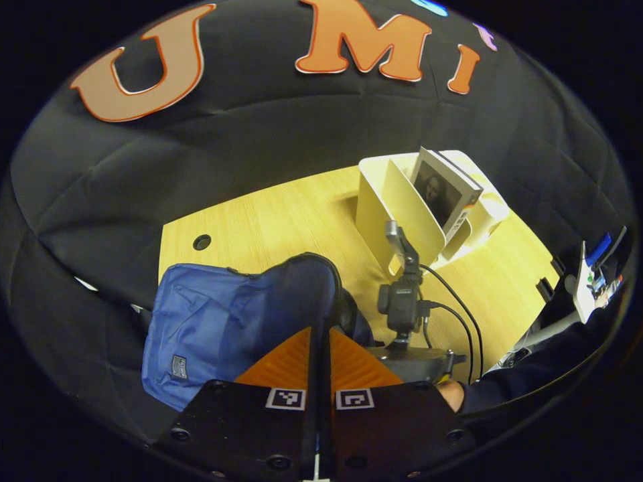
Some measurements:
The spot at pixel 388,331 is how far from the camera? 38.0 cm
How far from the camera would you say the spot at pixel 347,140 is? 57.6 cm
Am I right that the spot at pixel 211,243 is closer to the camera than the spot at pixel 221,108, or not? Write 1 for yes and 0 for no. 0
